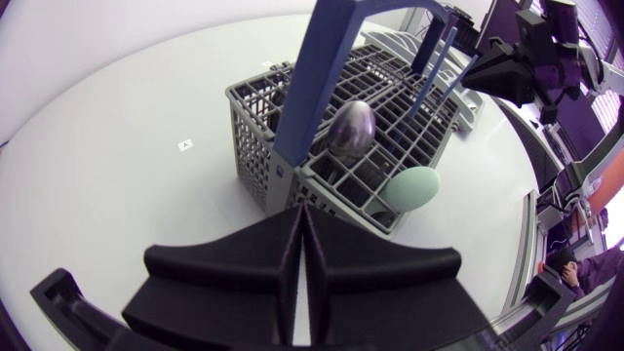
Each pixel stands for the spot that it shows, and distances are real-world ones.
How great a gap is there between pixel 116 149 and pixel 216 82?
19.8 centimetres

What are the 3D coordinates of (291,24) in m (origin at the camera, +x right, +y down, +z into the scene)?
(-0.034, -0.391, 0.559)

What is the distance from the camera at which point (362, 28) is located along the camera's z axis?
0.667 metres

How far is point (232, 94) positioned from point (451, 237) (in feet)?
1.026

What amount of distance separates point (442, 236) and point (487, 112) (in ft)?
1.916

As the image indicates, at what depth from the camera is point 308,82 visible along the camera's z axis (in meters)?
0.091

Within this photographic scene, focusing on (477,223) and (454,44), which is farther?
(454,44)

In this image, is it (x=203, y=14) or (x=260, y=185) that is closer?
(x=260, y=185)

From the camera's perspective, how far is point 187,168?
0.236m

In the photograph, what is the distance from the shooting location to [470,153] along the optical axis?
364 millimetres

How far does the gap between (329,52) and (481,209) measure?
1.248 feet

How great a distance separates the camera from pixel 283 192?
146mm

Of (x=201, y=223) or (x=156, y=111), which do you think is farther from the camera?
(x=156, y=111)

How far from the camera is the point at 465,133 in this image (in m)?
0.405

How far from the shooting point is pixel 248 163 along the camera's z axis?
0.189 meters

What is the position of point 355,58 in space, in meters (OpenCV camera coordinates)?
(0.057, -0.109, 0.216)

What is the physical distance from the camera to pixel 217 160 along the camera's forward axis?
0.821 ft
